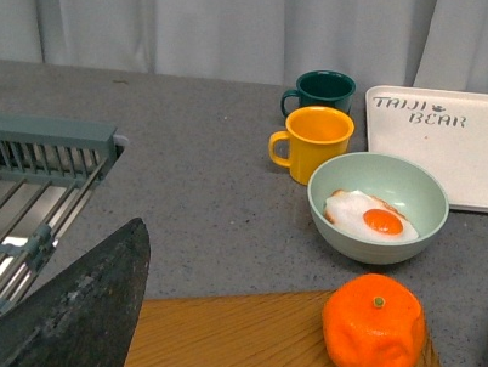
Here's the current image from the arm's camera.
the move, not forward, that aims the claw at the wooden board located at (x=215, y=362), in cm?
7.5 left; 25.2 down
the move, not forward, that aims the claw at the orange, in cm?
3.8 right; 20.0 down
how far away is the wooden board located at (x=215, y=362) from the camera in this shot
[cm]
36.0
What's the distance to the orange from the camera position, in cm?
33.2
